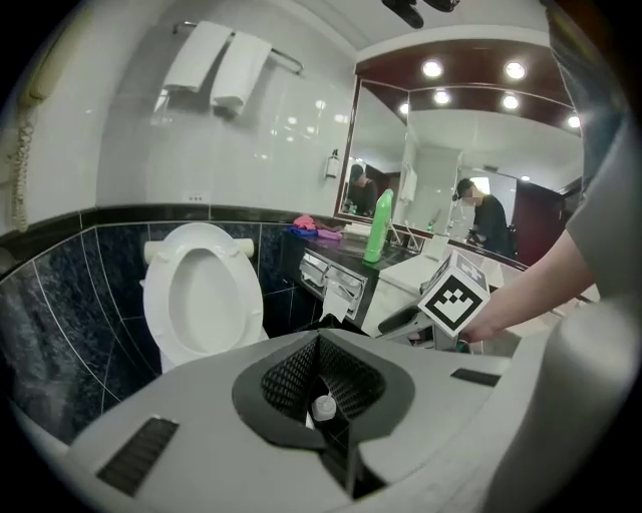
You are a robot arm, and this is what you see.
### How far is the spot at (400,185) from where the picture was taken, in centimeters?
Estimated at 90.8 cm.

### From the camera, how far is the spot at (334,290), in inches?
It's roughly 19.9 in from the lens.

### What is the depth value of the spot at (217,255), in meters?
Its depth is about 0.375 m.

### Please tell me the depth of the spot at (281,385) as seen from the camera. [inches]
I'd say 2.5 in.

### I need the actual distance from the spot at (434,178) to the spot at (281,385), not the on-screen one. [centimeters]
I get 123.0 cm.

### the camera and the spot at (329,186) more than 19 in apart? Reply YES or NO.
YES

